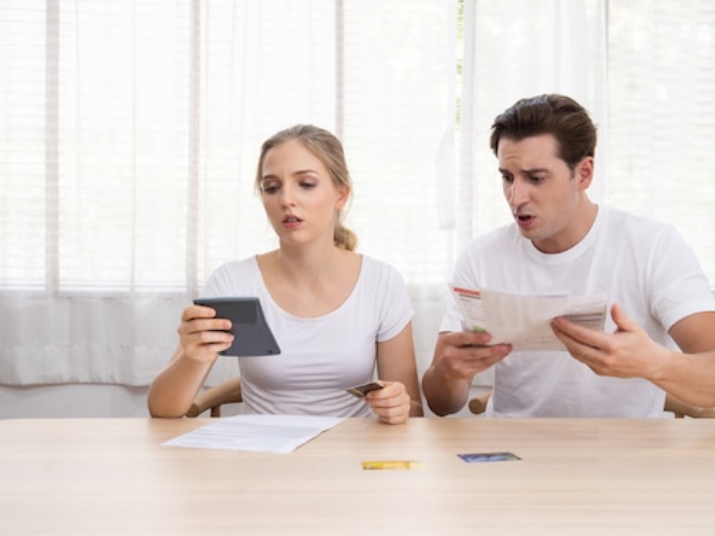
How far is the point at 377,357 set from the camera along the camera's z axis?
2118 millimetres

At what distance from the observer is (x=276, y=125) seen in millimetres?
3020

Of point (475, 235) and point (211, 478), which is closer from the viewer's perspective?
point (211, 478)

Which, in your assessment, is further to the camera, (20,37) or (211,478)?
(20,37)

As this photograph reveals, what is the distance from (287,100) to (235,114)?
0.22 m

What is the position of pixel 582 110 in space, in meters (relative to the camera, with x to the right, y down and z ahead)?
(0.62, -0.44, 2.01)

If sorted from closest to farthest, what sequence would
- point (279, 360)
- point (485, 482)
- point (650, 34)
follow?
1. point (485, 482)
2. point (279, 360)
3. point (650, 34)

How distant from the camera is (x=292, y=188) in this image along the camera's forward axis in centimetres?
203

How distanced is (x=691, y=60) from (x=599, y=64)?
1.30 feet

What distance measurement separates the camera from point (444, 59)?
300 centimetres

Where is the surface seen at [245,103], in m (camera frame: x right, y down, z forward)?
(-0.45, -0.66, 2.99)

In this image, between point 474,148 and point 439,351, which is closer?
point 439,351

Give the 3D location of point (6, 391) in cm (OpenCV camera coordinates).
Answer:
(-143, 51, 309)

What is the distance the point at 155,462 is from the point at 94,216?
1930 mm

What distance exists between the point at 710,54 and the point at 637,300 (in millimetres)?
1590

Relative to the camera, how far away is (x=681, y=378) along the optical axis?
61.9 inches

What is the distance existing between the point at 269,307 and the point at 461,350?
1.96ft

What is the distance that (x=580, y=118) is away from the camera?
1997 millimetres

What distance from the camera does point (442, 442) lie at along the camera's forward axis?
4.78 feet

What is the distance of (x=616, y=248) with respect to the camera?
1.96 m

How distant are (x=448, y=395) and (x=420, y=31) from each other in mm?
1687

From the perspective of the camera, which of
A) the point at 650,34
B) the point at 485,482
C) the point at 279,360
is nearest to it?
the point at 485,482

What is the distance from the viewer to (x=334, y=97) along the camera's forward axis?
9.83 feet
